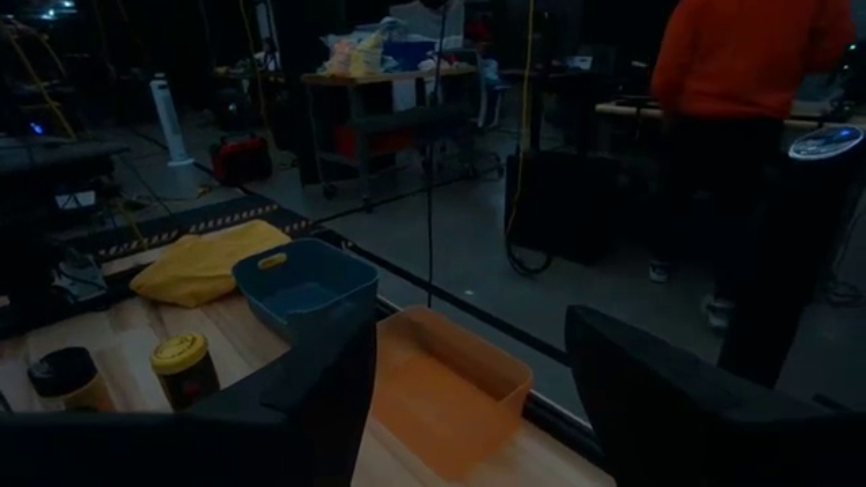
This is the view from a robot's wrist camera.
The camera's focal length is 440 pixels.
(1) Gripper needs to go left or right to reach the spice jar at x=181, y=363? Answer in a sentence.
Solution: It's left for the spice jar at x=181, y=363.
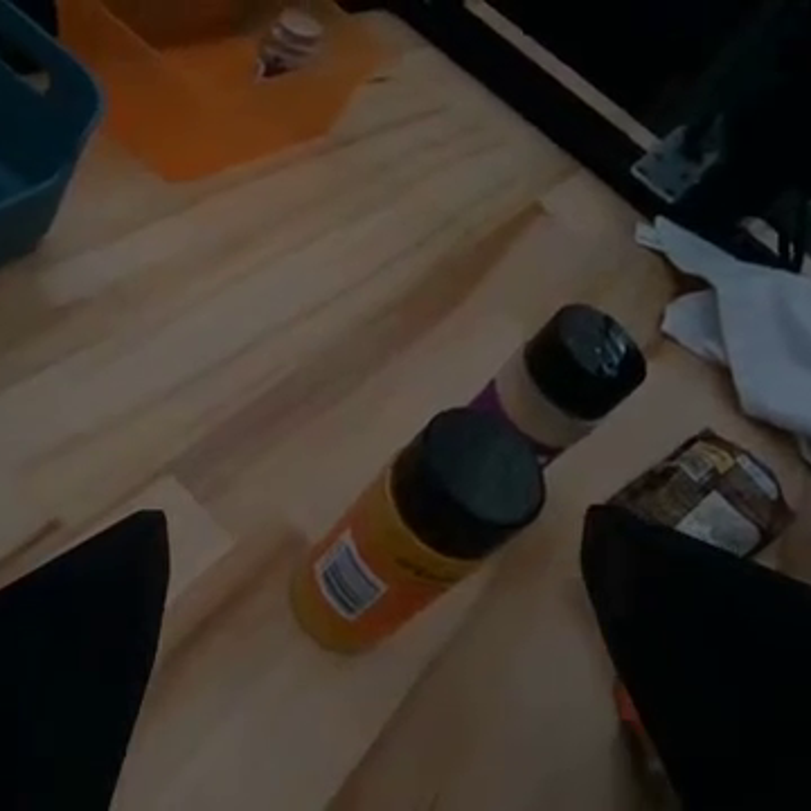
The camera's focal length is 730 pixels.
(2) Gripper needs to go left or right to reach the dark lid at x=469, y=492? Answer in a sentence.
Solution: It's right for the dark lid at x=469, y=492.
